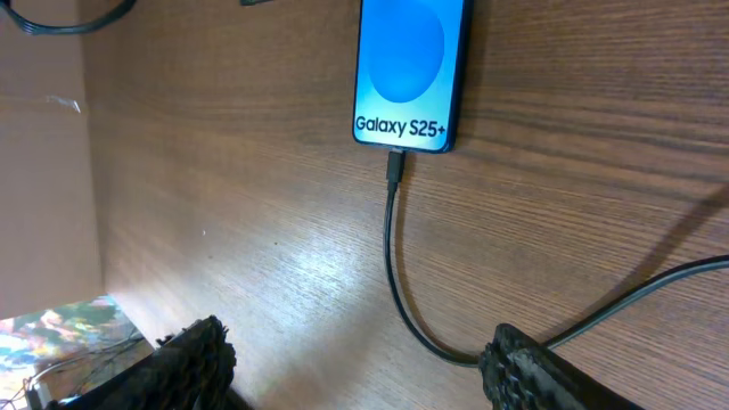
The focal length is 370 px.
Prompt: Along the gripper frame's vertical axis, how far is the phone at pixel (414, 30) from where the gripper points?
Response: Move 0.074m up.

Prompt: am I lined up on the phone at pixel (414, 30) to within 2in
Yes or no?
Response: no

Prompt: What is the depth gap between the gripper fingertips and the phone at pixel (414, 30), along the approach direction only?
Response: 0.158m along the approach axis.

